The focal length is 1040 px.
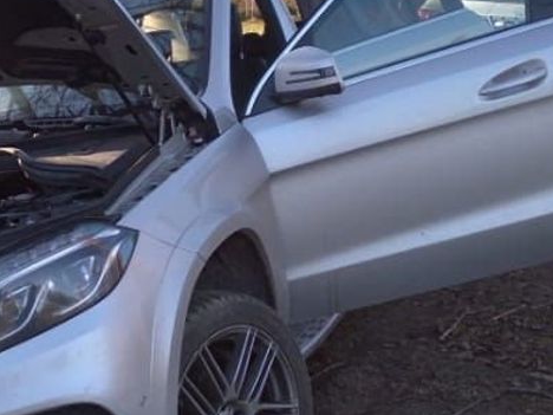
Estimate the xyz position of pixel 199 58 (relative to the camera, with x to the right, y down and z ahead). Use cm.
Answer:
(-29, -56, 390)

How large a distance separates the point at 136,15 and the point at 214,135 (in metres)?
0.96

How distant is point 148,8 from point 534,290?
250 cm

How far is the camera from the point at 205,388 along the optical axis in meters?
3.00

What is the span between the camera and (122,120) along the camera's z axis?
12.3 ft

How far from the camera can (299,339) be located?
3979 mm

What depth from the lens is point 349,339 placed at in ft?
15.8

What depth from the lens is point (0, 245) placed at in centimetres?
266

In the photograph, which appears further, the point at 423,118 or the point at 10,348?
the point at 423,118

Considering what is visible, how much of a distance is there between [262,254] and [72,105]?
1.00 m

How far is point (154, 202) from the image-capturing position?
292 centimetres

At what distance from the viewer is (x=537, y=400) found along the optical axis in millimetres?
4139

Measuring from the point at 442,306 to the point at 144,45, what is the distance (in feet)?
8.43

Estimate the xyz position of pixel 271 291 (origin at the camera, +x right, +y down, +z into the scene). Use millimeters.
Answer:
(-20, 285, 3587)

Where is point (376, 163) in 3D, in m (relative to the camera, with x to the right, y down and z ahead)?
(0.36, -0.16, 3.79)

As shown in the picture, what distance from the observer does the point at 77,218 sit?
276 cm

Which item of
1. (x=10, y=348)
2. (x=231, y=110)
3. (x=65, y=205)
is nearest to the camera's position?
(x=10, y=348)

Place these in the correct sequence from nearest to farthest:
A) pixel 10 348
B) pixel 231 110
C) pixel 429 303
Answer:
pixel 10 348, pixel 231 110, pixel 429 303

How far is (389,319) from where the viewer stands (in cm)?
507

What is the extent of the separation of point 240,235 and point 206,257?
16.4 inches

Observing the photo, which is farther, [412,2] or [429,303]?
[429,303]

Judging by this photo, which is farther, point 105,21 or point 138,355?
point 105,21

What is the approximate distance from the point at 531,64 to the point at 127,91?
4.97ft
